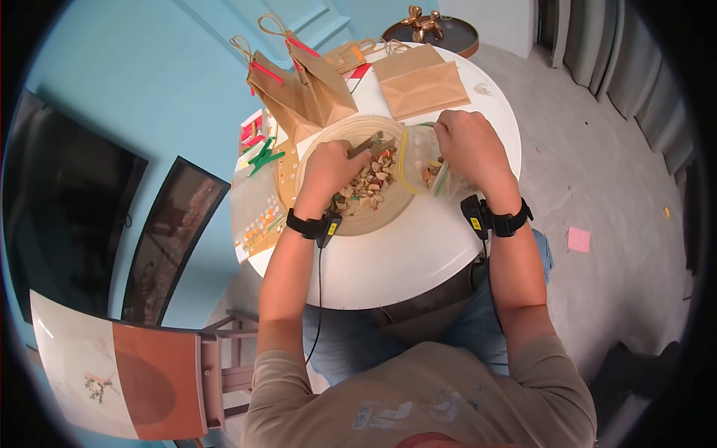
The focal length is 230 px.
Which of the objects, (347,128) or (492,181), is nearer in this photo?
(492,181)

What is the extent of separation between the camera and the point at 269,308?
14.51 inches

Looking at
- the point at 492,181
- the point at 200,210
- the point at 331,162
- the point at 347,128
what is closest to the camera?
the point at 492,181

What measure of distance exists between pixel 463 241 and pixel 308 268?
0.955 feet

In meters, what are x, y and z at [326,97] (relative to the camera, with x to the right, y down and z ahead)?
(-0.064, -0.329, 0.560)

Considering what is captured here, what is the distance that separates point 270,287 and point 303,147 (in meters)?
0.422

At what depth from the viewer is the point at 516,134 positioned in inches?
15.51

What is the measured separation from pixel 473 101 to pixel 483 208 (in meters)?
0.349

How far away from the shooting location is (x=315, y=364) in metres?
0.521

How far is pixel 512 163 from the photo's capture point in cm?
38.7

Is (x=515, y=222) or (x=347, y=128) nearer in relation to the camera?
(x=515, y=222)

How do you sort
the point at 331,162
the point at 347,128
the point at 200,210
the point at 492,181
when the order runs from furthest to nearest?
the point at 200,210 > the point at 347,128 > the point at 331,162 > the point at 492,181

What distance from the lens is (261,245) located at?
1.942ft

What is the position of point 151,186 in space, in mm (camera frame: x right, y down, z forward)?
(-925, -145, 761)

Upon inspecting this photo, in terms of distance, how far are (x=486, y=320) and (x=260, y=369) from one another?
0.448 meters

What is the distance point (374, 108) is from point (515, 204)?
1.560ft

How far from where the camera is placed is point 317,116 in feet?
2.033

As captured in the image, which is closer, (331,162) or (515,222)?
(515,222)

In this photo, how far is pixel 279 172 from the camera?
0.646 metres

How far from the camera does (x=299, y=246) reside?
382 millimetres

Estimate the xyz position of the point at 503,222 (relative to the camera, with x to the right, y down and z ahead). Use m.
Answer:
(0.201, 0.006, 0.252)

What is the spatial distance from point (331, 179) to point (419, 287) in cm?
25.9

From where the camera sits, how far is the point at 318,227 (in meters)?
0.400
